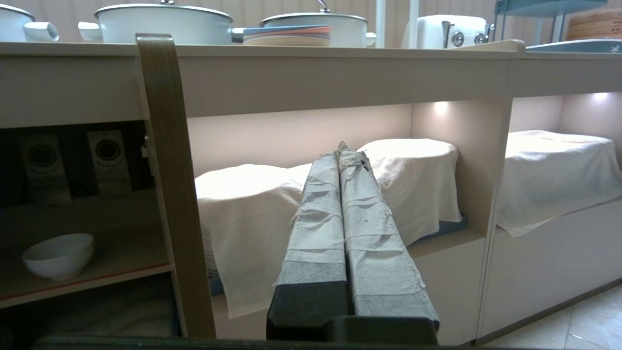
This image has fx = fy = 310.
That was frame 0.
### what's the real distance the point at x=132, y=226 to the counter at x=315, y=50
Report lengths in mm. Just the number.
713

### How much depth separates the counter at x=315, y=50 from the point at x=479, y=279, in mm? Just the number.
377

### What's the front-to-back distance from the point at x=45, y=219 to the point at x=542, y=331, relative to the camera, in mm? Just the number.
274

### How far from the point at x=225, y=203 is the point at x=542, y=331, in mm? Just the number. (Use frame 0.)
1167

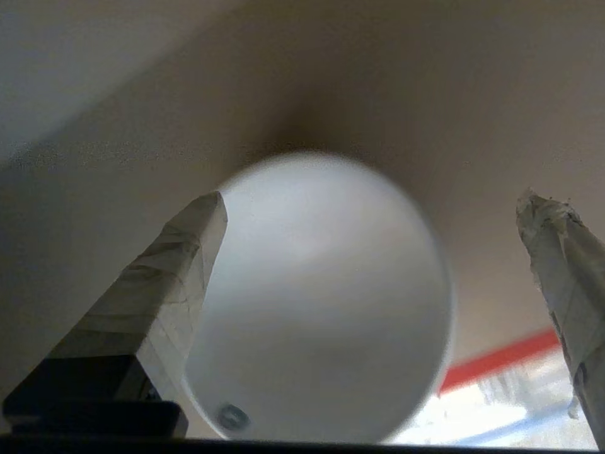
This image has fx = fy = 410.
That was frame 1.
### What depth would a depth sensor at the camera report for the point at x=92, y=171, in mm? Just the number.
301

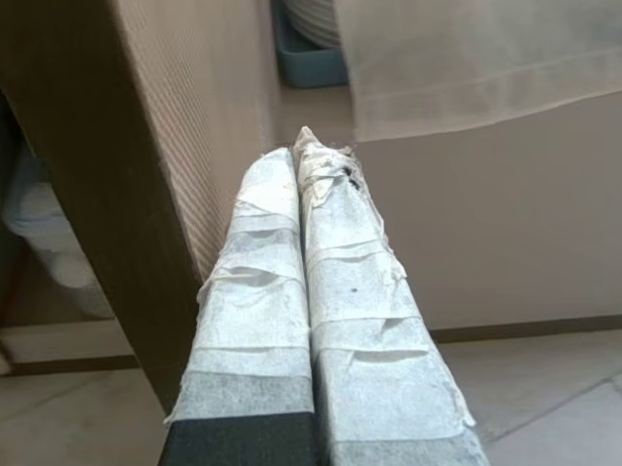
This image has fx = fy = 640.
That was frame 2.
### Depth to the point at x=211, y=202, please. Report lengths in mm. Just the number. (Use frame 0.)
661

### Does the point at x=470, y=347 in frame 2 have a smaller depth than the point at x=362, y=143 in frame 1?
Nope

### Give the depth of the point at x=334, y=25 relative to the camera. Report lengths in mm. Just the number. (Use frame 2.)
614

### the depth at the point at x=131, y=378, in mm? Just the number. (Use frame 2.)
929

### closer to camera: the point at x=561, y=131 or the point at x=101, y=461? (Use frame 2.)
point at x=561, y=131

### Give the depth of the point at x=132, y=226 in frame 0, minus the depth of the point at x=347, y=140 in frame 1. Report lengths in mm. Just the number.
645

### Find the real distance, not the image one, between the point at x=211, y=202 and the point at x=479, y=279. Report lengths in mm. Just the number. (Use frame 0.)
797

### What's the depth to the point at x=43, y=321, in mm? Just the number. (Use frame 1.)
292

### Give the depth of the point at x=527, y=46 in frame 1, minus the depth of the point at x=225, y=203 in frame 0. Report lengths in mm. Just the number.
-472

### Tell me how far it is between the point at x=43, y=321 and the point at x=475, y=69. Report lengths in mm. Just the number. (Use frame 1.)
320

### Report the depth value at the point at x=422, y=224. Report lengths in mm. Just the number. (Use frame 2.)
739

